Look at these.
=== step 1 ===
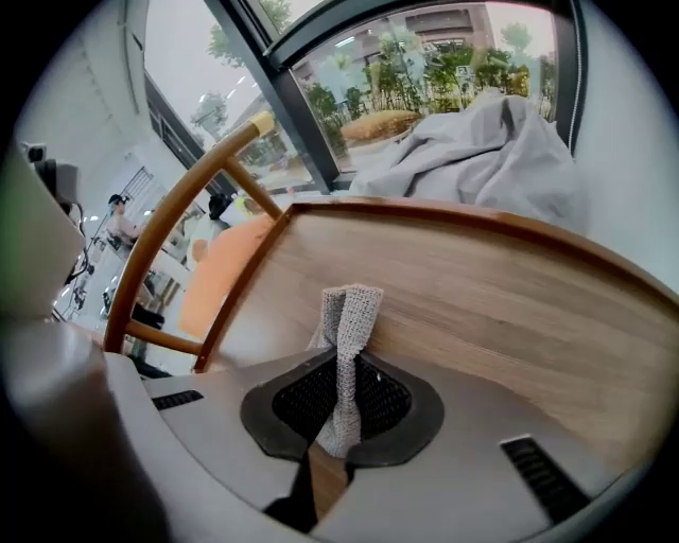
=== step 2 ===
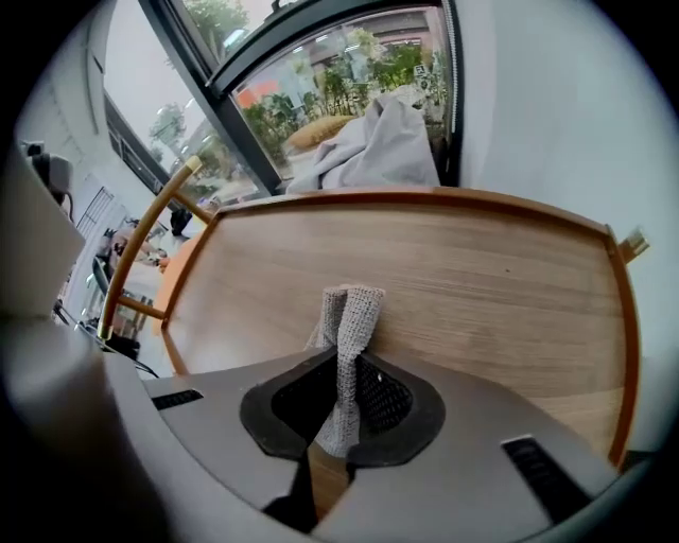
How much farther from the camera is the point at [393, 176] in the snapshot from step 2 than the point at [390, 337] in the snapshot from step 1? 17.4 cm
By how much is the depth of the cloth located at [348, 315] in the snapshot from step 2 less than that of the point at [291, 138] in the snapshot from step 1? 46.3 cm
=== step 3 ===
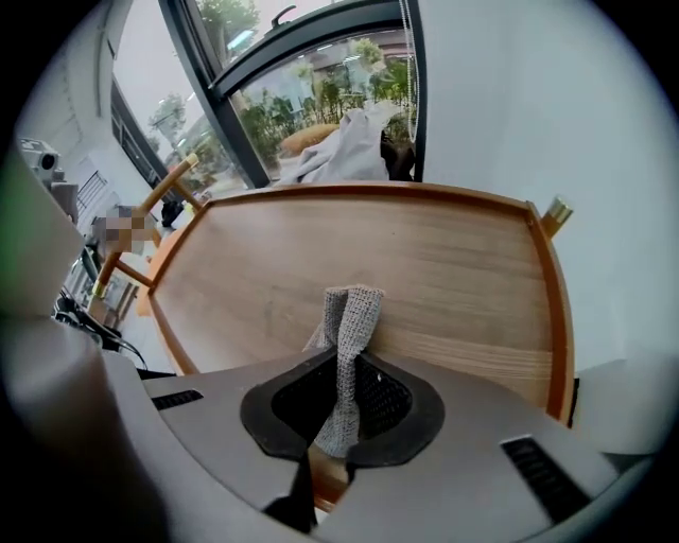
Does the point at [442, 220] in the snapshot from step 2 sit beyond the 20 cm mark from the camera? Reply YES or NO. NO
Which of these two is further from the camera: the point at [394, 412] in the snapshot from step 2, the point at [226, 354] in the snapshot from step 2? the point at [226, 354] in the snapshot from step 2
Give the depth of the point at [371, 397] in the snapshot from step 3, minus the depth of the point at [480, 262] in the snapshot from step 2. -2.3 cm
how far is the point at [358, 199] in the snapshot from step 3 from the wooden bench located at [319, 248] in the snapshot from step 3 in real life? 8.2 cm
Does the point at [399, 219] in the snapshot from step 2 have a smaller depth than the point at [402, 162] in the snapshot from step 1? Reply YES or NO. YES
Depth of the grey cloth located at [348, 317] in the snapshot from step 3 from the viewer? 9.9 cm
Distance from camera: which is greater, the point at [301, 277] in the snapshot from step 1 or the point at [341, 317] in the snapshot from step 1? the point at [301, 277] in the snapshot from step 1
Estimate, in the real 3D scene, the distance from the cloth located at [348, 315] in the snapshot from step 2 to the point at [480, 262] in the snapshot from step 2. 10.6 cm
